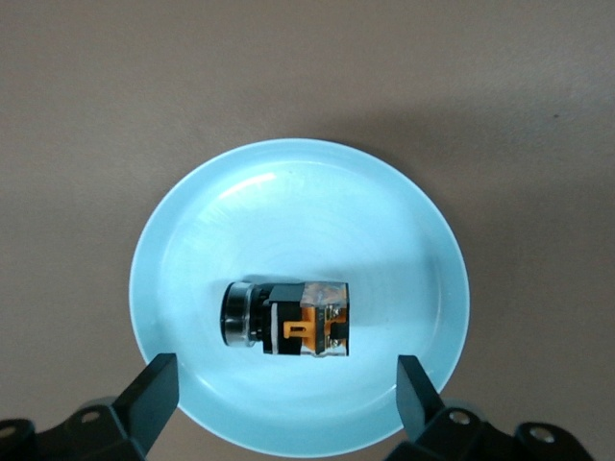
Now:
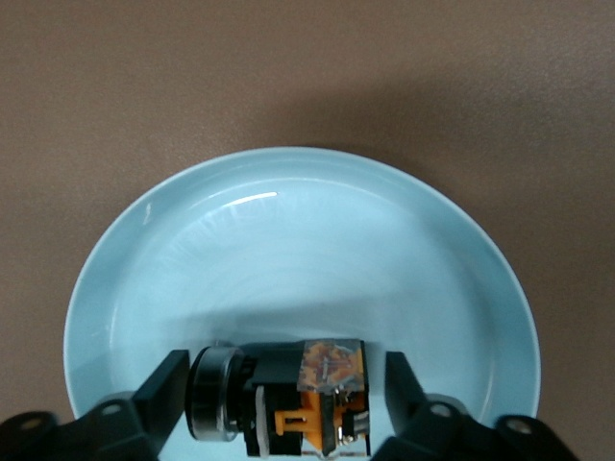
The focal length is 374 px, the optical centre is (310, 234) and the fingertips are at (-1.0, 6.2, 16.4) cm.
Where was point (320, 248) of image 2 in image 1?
[320, 214]
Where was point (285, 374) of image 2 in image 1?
[292, 295]
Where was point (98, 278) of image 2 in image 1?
[157, 229]
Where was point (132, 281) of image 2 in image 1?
[179, 233]
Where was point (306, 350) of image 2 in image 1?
[306, 286]
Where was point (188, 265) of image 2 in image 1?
[222, 223]
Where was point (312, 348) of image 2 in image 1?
[310, 286]
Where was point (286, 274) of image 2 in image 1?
[294, 232]
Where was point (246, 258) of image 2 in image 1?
[265, 219]
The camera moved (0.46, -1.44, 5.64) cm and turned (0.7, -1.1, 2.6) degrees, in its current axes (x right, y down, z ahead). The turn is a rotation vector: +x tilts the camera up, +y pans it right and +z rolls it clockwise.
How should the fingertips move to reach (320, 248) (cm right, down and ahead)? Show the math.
Same point in image 1: (320, 214)
Lens distortion: small
Corrected for the turn = (320, 214) rotated by (-0.7, 1.1, -2.6) degrees = (326, 218)
Shift in y = 218 - 248 = -30 px
Pixels from centre = 218 - 234 = -16 px
Depth = (focal length × move down - pixels from centre × move ahead) / shift = (374 × (-1.44) - (-16) × 5.64) / (-30) = (-538.56 - (-90.24)) / (-30) = -448.32 / (-30) = 14.9 cm
Right of the camera = (x - centre x) × depth / focal length = (320 - 310) × 14.9 / 374 = 0.4 cm
Down from the camera = (y - centre y) × depth / focal length = (248 - 234) × 14.9 / 374 = 0.6 cm
From the fingertips = (right, down, depth) - fingertips = (0.4, 0.6, 14.9) - (-1.0, 6.2, 16.4) = (1.4, -5.6, -1.5) cm
Between the fingers? no
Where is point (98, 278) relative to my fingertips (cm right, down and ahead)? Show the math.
Same point in image 1: (157, 229)
Lens distortion: small
Corrected for the turn = (157, 229) rotated by (-0.7, 1.1, -2.6) degrees = (165, 240)
Shift in x = 165 - 98 = 67 px
Pixels from centre = 165 - 310 = -145 px
Depth = (focal length × move right - pixels from centre × move ahead) / shift = (374 × 0.46 - (-145) × 5.64) / 67 = (172.04 - (-817.8)) / 67 = 989.84 / 67 = 14.8 cm
Right of the camera = (x - centre x) × depth / focal length = (98 - 310) × 14.8 / 374 = -8.4 cm
Down from the camera = (y - centre y) × depth / focal length = (278 - 234) × 14.8 / 374 = 1.7 cm
From the fingertips = (right, down, depth) - fingertips = (-8.4, 1.7, 14.8) - (-1.0, 6.2, 16.4) = (-7.4, -4.5, -1.6) cm
Between the fingers? no
